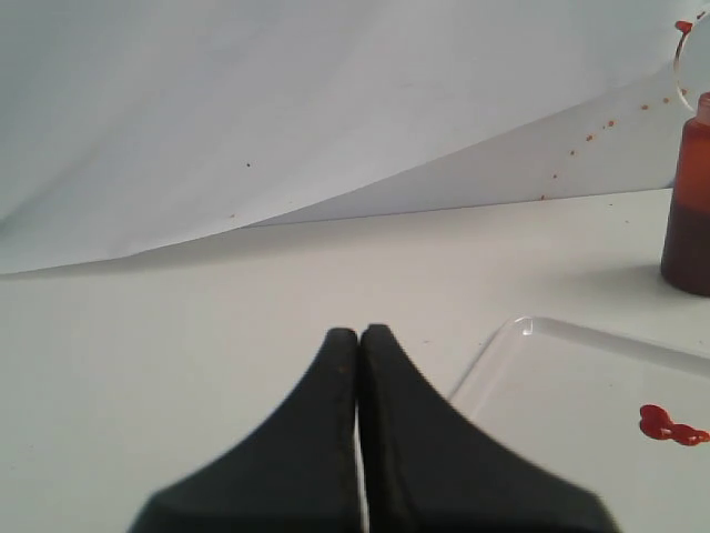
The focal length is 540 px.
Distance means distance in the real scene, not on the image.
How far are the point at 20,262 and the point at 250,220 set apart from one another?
10.95 inches

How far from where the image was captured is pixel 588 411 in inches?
14.59

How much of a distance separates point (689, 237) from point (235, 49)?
0.456 metres

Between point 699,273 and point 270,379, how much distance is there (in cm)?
37.5

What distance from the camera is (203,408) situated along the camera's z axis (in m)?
0.409

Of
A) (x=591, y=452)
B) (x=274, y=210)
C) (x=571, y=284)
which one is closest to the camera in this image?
(x=591, y=452)

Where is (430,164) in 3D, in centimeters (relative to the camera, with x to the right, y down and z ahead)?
(9.5, -9.4, 66.4)

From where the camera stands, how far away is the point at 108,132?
596mm

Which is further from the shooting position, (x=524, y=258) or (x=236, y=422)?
(x=524, y=258)

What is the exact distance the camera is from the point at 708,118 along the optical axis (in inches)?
17.27

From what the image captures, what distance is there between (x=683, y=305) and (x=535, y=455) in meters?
0.229

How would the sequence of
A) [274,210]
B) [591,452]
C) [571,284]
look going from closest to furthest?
1. [591,452]
2. [571,284]
3. [274,210]

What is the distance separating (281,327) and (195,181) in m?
0.215

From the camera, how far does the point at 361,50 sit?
1.803ft

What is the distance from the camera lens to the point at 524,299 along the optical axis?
500 millimetres

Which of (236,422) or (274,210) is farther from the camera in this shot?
(274,210)

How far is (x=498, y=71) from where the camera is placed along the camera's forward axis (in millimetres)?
556

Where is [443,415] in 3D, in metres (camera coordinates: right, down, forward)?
(0.013, 0.026, 0.081)

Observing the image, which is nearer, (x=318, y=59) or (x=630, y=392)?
(x=630, y=392)

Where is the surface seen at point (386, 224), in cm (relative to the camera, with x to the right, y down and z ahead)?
(4.2, -2.1, 67.2)

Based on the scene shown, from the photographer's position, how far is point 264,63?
55.9 cm

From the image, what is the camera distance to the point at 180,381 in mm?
439

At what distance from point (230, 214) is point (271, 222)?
86 mm
